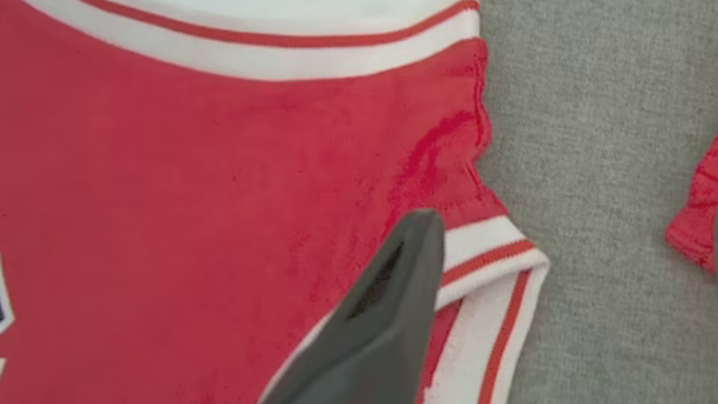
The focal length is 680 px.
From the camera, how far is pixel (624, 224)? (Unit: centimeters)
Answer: 19.0
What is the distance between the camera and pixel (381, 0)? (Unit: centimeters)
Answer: 21.8
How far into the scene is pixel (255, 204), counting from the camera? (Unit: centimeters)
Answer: 21.4
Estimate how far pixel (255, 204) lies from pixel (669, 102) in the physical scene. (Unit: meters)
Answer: 0.130
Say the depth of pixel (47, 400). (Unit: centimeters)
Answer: 21.2
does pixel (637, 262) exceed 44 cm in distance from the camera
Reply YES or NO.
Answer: NO.
